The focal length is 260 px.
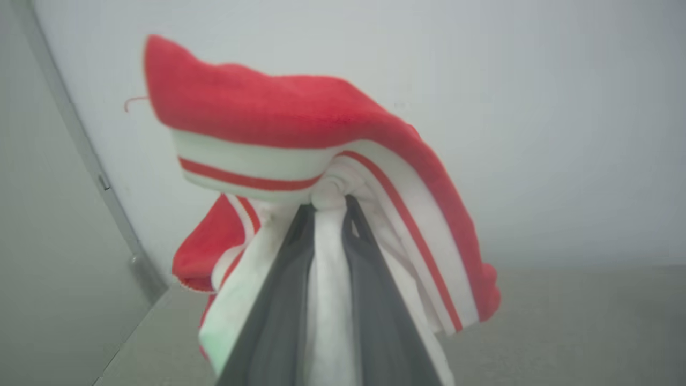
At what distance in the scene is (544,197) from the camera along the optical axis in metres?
0.536

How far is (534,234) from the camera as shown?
22.69 inches

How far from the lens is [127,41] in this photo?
1.595 feet

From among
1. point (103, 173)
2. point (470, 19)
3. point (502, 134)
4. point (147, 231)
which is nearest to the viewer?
point (470, 19)

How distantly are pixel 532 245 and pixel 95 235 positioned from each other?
992 millimetres

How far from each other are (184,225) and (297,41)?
1.756 ft

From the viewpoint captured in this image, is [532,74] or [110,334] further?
[110,334]

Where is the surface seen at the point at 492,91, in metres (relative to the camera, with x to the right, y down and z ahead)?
(0.271, -0.167, 0.463)

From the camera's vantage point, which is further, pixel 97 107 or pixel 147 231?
pixel 147 231

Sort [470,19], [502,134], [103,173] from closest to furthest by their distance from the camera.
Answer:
[470,19]
[502,134]
[103,173]

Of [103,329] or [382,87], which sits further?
[103,329]

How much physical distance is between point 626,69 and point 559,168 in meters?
0.197

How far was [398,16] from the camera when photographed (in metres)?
0.430

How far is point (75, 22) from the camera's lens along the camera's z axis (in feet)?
1.568

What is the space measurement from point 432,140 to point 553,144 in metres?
0.231

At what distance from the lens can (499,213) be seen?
22.10 inches

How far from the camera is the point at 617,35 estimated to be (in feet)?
1.325

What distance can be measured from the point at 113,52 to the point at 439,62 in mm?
627

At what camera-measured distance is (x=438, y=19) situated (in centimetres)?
42.6

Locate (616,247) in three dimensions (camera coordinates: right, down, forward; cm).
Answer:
(63.5, 14.7, 57.0)

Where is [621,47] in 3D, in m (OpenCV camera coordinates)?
(0.475, -0.232, 0.411)

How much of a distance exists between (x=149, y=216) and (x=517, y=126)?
34.56 inches

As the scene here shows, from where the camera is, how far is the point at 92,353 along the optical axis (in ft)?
1.830
